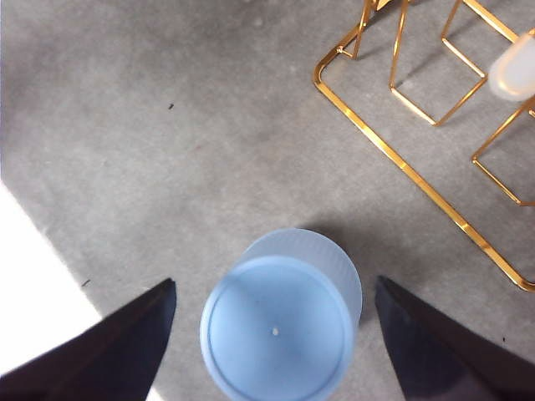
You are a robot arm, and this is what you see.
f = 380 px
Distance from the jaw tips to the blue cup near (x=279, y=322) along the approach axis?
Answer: About 2.0 cm
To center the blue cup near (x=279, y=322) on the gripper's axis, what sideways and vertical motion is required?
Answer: Right 0.1 cm, down 2.9 cm
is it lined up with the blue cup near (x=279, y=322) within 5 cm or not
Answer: Yes
